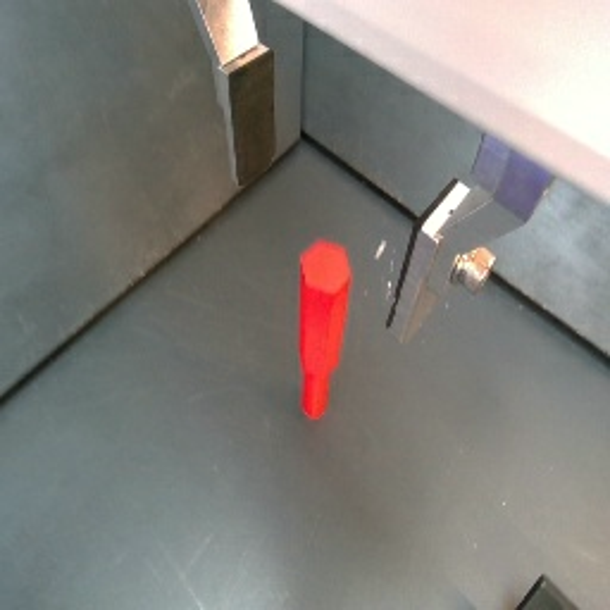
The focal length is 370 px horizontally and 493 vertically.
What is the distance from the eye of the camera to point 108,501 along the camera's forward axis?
8.30 inches

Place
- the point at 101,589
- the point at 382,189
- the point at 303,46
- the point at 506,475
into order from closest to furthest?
1. the point at 101,589
2. the point at 506,475
3. the point at 382,189
4. the point at 303,46

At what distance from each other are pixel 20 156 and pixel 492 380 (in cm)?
32.6

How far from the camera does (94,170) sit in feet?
0.842

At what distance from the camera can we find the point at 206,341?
0.261 m

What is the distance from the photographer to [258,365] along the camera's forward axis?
253 millimetres

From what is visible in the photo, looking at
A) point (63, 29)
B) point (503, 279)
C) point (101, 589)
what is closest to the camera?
point (101, 589)

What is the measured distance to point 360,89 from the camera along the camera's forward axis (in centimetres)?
33.1

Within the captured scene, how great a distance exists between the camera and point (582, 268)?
0.854 feet

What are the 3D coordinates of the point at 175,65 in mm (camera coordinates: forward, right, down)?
(286, -95, -140)

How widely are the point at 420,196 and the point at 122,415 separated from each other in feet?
0.847

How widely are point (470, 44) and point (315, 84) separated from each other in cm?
31.3

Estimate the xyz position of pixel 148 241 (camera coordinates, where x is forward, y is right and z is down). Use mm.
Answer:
(280, -112, -37)

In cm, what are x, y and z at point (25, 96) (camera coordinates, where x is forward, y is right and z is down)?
(23.3, -17.2, -10.0)

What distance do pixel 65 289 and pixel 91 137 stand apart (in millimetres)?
81

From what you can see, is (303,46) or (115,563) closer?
(115,563)

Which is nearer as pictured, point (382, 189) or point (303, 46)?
point (382, 189)

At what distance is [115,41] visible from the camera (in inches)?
10.26

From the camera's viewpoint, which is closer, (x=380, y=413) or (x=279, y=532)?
(x=279, y=532)

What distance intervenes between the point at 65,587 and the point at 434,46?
0.783ft

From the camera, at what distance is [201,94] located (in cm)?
30.0

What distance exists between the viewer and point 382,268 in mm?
295

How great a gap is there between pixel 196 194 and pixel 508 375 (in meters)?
0.253
